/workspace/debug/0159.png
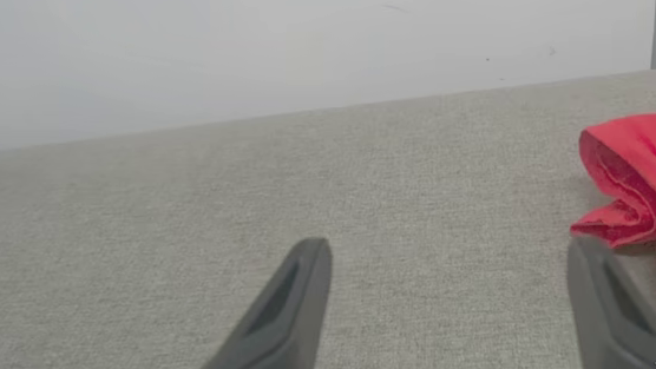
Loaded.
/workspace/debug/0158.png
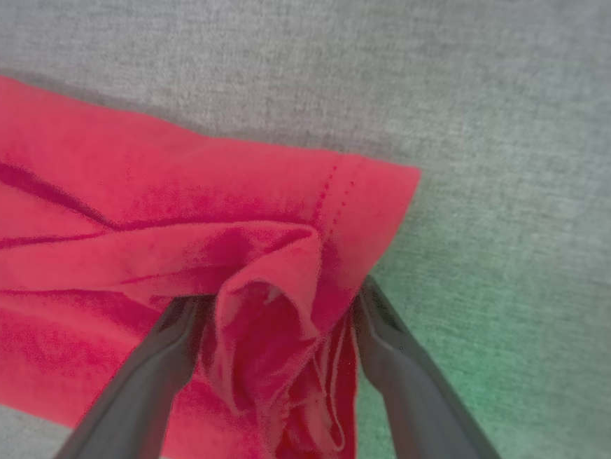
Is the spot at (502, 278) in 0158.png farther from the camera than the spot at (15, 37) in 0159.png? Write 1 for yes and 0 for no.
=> 0
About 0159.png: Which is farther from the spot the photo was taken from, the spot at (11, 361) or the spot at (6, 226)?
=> The spot at (6, 226).
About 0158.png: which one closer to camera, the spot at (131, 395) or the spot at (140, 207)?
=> The spot at (131, 395).
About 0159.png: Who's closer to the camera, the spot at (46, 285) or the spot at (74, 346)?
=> The spot at (74, 346).
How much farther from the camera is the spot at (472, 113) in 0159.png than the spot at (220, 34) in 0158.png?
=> 275mm.
